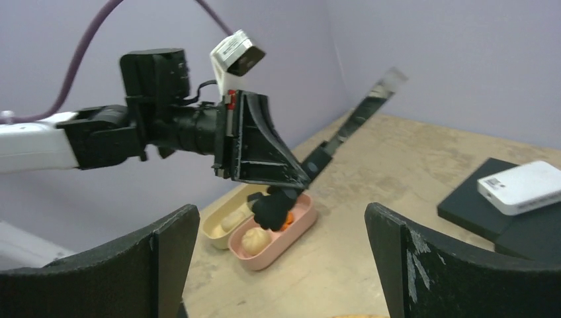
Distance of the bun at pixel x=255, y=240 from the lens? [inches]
22.1
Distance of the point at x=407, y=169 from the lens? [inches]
24.6
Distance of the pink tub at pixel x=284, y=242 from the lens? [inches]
21.6
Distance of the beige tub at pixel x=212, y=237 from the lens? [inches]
24.2
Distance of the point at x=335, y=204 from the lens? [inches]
24.2
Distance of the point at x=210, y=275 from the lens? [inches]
22.8
